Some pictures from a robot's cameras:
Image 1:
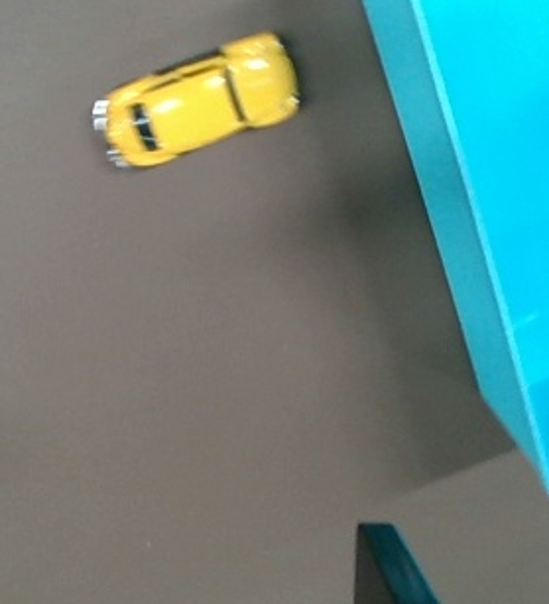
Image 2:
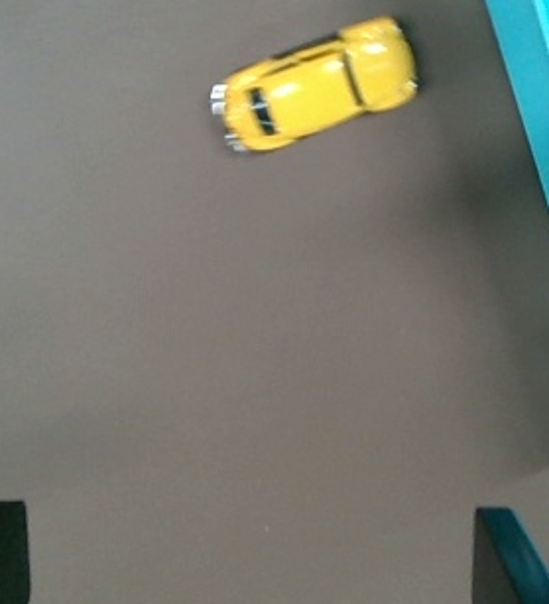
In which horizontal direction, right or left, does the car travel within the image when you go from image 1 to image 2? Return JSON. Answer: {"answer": "right"}
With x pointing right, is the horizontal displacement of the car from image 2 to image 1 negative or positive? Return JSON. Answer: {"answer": "negative"}
